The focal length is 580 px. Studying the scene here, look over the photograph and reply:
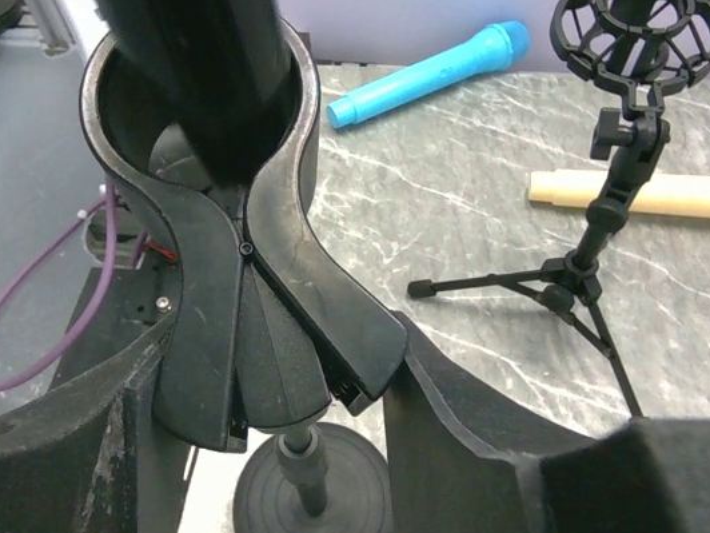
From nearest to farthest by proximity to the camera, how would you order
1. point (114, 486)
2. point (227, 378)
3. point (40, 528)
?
point (40, 528)
point (114, 486)
point (227, 378)

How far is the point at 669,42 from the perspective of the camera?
0.335 meters

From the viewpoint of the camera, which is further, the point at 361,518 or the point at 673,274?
the point at 673,274

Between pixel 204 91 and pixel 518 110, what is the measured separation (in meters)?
0.549

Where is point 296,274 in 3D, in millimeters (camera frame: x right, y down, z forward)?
(-11, 1, 109)

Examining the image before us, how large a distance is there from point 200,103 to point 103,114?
25 millimetres

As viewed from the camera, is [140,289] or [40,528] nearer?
[40,528]

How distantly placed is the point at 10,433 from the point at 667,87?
1.156ft

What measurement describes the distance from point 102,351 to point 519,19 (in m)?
0.535

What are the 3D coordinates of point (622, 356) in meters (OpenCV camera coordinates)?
(0.199, 0.066, 0.450)

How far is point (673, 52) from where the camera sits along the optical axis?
1.160 ft

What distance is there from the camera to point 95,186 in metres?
0.546

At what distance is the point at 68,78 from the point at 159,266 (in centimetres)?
31.6

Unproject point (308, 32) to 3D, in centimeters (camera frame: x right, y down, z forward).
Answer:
(-5.5, -27.4, 66.9)

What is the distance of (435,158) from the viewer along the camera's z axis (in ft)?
1.855

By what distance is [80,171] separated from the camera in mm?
557

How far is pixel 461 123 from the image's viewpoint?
0.593 meters

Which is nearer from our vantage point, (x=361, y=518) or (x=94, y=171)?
(x=361, y=518)

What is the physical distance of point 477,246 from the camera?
0.507 m

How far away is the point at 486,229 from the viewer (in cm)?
51.7

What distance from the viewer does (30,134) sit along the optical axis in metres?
0.589

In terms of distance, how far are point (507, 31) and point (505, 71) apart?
4.1cm

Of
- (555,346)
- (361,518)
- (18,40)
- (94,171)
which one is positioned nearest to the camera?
(361,518)
